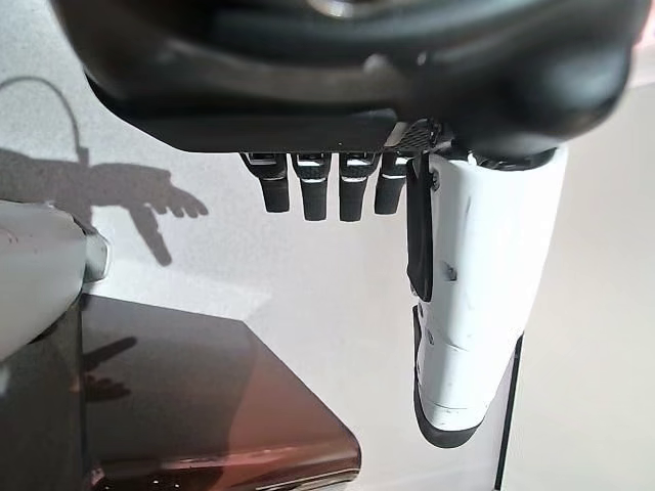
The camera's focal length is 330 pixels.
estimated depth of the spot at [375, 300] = 96.2 centimeters
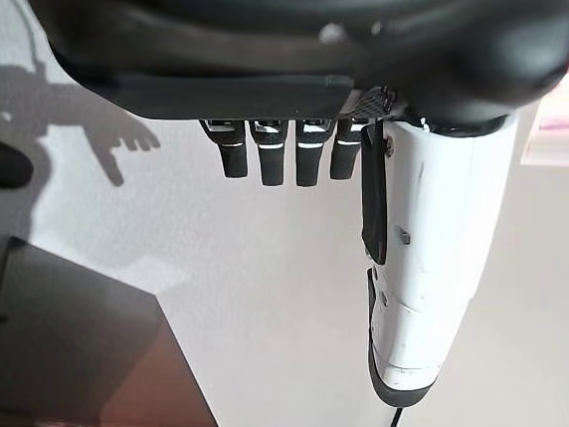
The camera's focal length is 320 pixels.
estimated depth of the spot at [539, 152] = 197.6 centimeters
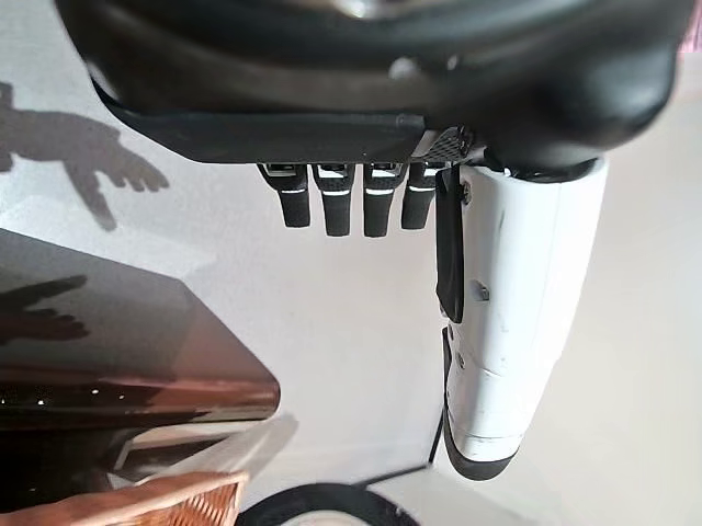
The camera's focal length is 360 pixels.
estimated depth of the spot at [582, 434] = 132.6 centimeters
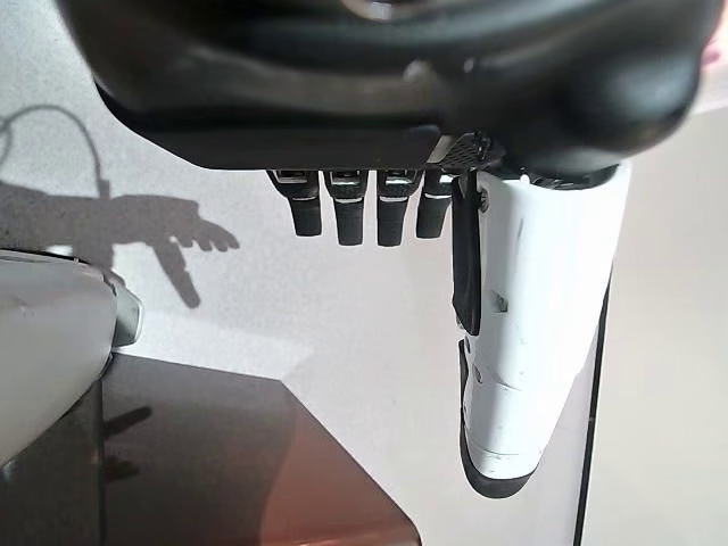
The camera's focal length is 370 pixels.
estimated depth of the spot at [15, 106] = 43.6 centimeters
